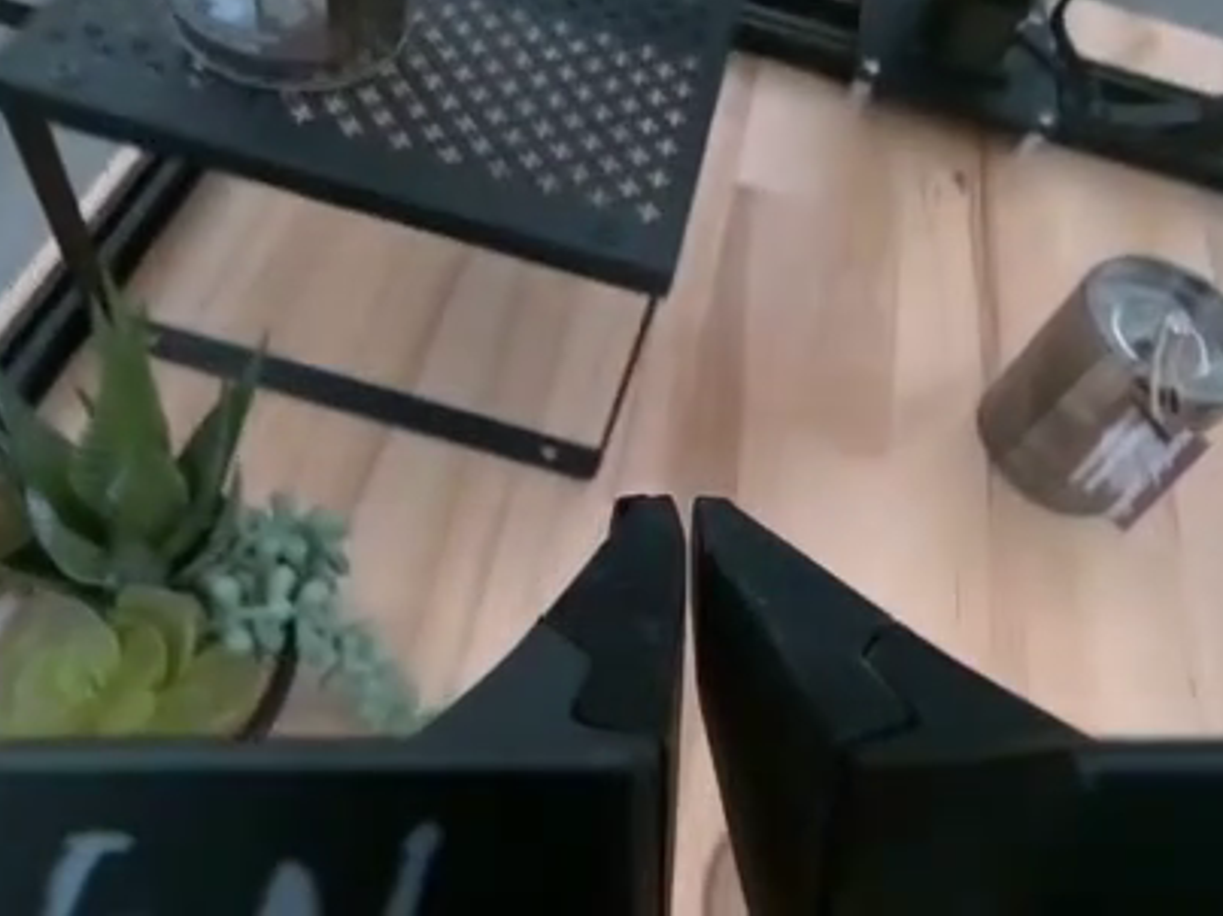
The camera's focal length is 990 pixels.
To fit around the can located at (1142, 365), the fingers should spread 7.6 cm.
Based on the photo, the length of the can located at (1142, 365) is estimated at 11.2 cm.
